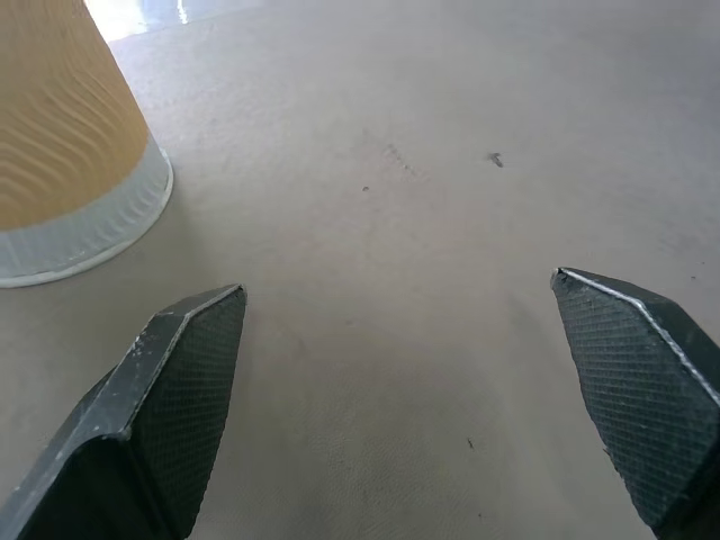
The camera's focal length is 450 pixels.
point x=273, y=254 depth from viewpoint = 13.3 cm.
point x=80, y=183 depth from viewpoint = 11.8 cm.
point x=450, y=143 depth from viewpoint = 16.6 cm.
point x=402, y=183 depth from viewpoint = 15.5 cm.
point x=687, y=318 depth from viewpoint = 6.9 cm.
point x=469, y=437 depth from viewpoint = 10.1 cm.
